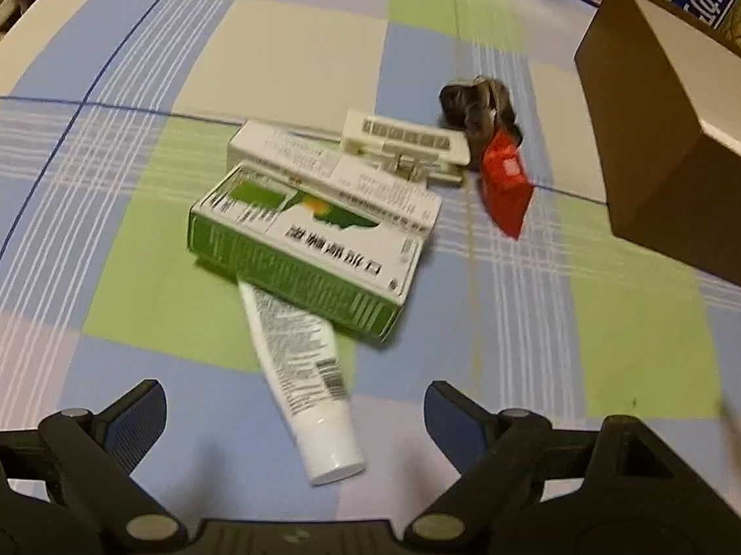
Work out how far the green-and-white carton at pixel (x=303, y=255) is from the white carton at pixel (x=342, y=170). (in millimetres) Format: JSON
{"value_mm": 65}
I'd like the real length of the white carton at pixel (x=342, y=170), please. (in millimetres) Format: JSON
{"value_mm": 125}
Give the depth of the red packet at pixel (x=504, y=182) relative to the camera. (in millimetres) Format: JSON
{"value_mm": 287}
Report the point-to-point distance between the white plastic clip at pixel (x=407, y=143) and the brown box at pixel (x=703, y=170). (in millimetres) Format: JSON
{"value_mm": 211}
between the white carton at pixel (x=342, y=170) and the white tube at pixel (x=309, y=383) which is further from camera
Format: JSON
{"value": "white carton"}
